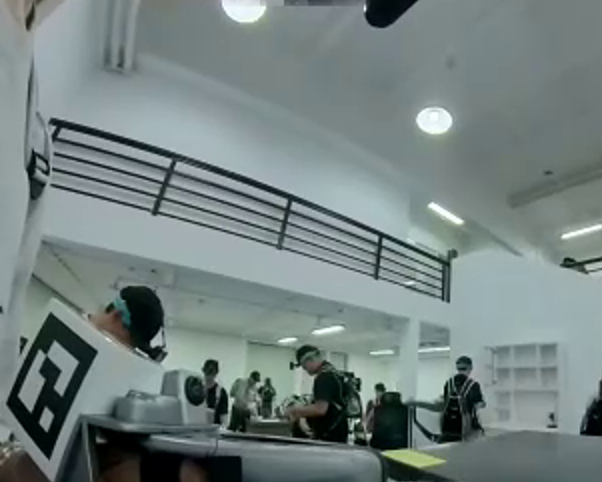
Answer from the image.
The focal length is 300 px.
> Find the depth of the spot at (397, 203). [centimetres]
about 535.8 cm
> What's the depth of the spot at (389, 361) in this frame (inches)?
about 206.7 in
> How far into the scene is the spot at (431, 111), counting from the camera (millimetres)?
about 4085 mm
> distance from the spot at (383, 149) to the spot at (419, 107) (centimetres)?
about 96.4 cm
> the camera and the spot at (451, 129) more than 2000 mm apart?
yes
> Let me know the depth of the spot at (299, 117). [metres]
about 4.917 m
